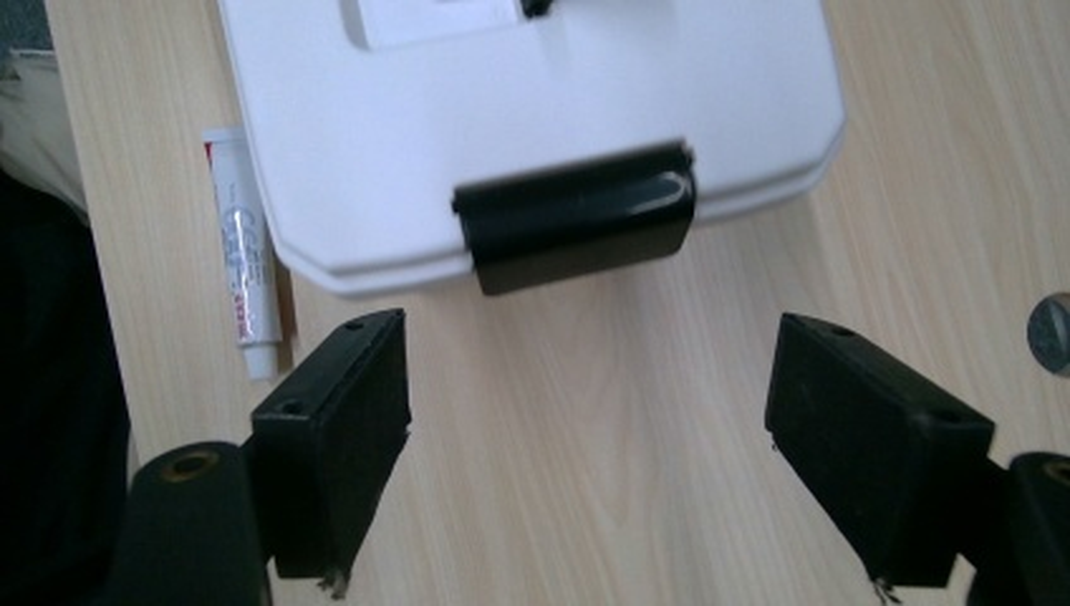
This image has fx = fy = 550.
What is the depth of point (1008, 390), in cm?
31.4
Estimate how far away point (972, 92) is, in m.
0.323
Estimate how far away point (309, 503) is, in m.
0.069
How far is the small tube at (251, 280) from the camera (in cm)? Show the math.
True size ≈ 13.3 cm
Endpoints: (226, 130), (268, 376)
Size in the image = √((268 − 226)² + (376 − 130)²) = 250 px
Depth = focal length × true size ÷ size in the image = 550 × 13.3 ÷ 250 = 29.3 cm
